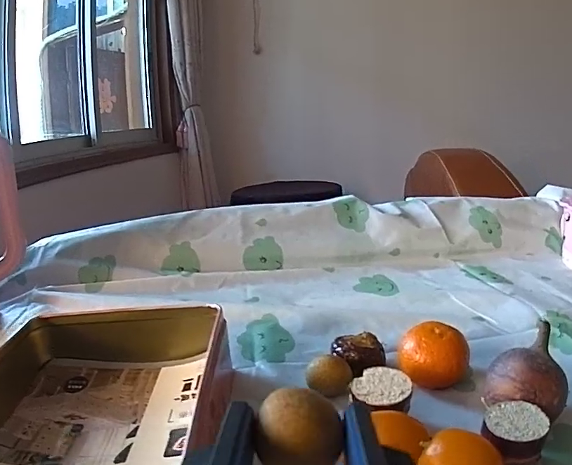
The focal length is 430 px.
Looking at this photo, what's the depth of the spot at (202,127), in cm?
approximately 241.4 cm
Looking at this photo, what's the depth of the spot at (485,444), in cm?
approximately 15.2 cm
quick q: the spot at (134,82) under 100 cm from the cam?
no
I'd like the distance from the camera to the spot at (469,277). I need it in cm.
approximately 42.6 cm
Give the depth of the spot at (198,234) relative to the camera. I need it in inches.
approximately 19.2 in
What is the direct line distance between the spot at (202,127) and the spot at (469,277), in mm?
approximately 2199 mm
